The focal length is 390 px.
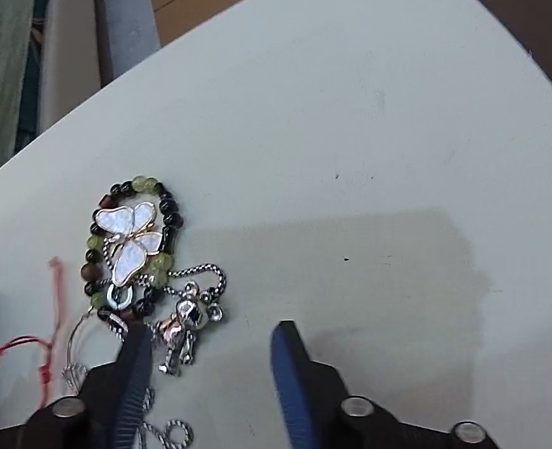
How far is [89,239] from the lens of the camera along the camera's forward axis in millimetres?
182

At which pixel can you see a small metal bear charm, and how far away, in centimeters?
(184, 326), 15.4 centimeters

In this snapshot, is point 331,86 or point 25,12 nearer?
point 331,86

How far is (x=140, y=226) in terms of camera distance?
0.173 meters

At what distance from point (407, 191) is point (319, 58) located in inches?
2.99

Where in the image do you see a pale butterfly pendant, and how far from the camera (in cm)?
(134, 243), 17.0 cm

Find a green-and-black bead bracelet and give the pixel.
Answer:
[168, 218]

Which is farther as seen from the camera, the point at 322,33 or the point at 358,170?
the point at 322,33

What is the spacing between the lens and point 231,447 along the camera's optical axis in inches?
5.27

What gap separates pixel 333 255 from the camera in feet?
0.473

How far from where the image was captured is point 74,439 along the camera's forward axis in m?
0.062

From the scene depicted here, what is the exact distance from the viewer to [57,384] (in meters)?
0.168

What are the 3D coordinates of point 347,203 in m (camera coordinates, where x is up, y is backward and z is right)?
(0.008, -0.148, 0.028)

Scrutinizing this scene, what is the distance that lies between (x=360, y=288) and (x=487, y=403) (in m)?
0.064

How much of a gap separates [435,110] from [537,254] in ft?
0.224

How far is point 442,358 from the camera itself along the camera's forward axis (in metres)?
0.120

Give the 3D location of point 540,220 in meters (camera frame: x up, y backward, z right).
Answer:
(0.002, -0.119, 0.098)

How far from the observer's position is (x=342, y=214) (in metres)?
0.147

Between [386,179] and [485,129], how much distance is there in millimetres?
47

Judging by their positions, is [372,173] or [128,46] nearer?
[372,173]
